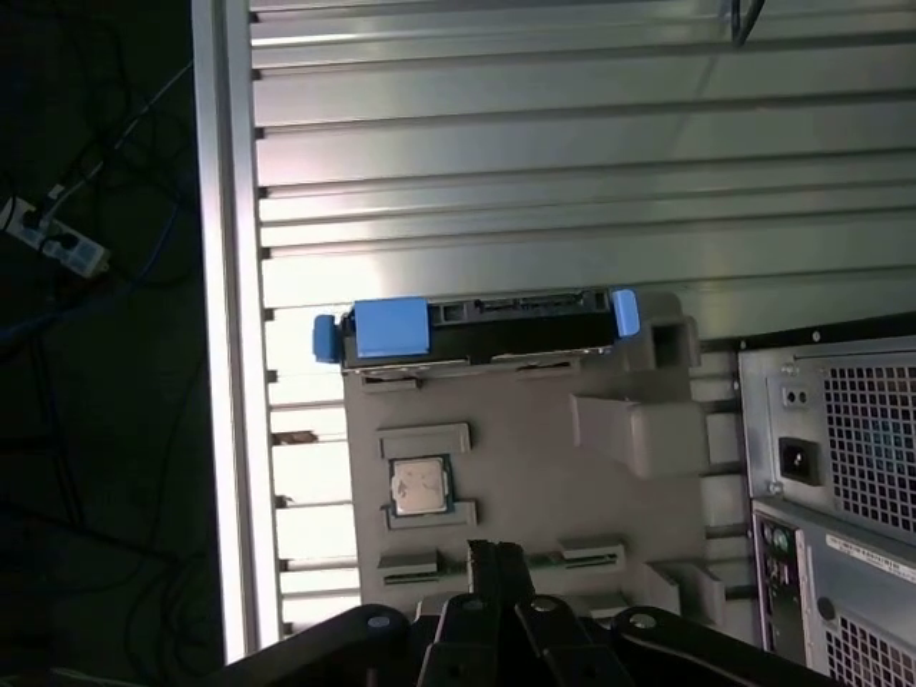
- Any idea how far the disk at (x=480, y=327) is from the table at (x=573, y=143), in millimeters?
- 217 mm.
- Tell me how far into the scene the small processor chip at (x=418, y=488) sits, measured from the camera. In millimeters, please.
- 342 mm.
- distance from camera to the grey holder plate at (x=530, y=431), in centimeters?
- 35.4 cm.
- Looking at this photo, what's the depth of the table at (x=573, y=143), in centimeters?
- 37.0 cm.
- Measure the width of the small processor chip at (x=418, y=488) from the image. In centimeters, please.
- 3.5 cm.
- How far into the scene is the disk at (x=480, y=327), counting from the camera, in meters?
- 0.208 m.
